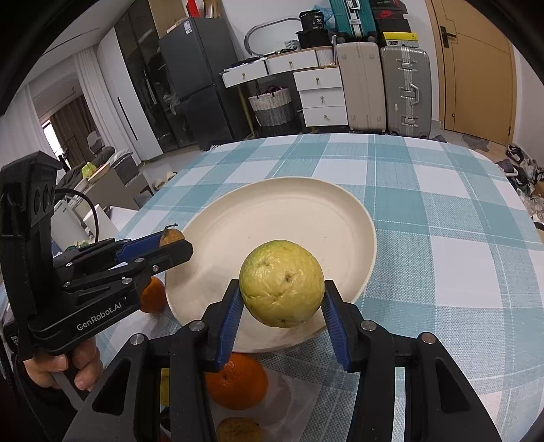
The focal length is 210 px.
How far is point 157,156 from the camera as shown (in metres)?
2.760

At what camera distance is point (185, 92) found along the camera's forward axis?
1.596 metres

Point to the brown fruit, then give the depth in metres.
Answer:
[172, 236], 0.155 metres

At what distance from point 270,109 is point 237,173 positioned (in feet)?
5.215

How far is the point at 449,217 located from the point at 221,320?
0.846ft

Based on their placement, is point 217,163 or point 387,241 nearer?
point 387,241

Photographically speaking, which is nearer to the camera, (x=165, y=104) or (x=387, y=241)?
(x=387, y=241)

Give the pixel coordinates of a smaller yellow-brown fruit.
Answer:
(238,430)

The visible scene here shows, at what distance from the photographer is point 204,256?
0.226 meters

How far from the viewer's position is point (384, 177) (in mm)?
267

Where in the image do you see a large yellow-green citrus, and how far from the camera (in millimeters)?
[281,282], 95 millimeters

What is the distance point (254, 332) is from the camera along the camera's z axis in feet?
0.498

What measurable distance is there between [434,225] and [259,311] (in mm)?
209

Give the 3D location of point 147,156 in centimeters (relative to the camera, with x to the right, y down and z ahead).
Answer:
(-225.1, -131.7, 277.1)

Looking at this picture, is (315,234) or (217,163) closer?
(315,234)

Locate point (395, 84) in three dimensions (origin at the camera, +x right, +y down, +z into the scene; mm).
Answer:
(822, -1084, 1038)

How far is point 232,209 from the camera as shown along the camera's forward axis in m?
0.268

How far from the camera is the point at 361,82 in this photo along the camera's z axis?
1174 mm

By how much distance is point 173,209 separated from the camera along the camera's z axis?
0.345 m

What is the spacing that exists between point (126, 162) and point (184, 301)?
1.820m
